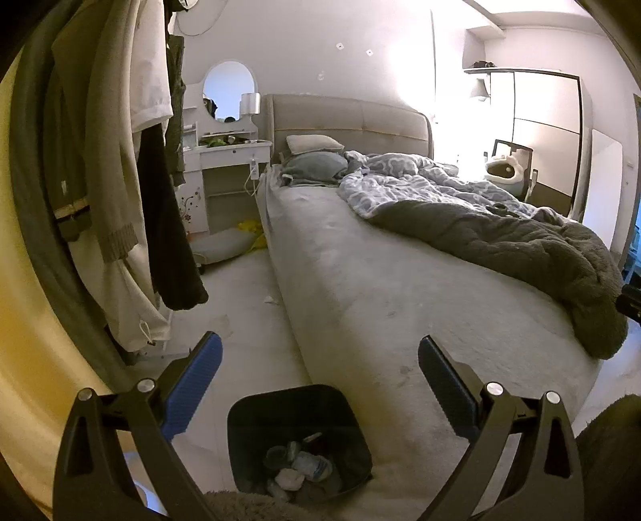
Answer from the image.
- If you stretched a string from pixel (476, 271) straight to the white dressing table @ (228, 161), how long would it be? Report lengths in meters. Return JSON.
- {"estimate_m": 1.533}
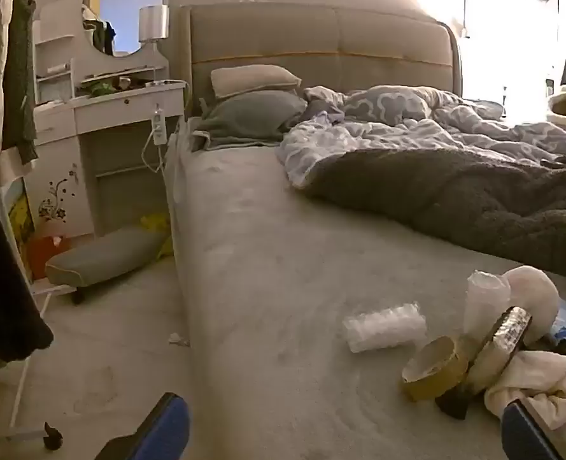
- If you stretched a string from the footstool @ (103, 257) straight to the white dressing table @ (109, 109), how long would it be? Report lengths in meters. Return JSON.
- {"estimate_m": 0.622}
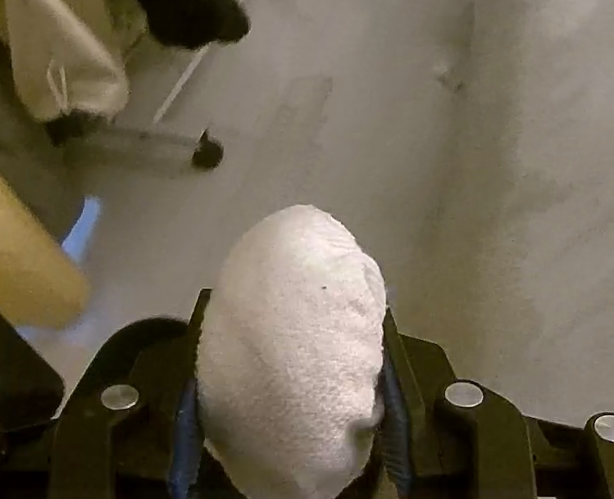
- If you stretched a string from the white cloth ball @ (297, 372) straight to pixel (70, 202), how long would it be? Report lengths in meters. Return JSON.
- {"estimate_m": 0.783}
